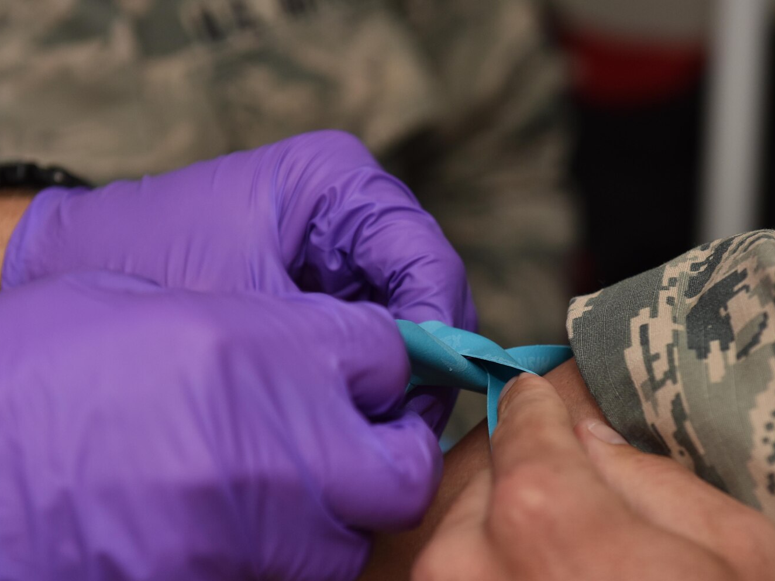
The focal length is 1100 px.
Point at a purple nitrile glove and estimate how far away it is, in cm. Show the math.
Pixel: (261, 233)
Edge pixels: (26, 212), (457, 257)
Size in pixels = √((457 - 26)² + (257 - 212)²) = 433 px
True size ≈ 14.6 cm
Depth = focal length · true size / size in pixels = 1100 · 14.6 / 433 = 37.1 cm
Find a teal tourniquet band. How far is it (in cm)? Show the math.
Pixel: (470, 360)
Edge pixels: (407, 351), (566, 360)
Size in pixels = √((566 - 407)² + (360 - 351)²) = 159 px
True size ≈ 4.8 cm
Depth = focal length · true size / size in pixels = 1100 · 4.8 / 159 = 33.2 cm
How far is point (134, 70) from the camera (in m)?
0.56
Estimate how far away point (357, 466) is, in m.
0.29
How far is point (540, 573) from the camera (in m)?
0.27
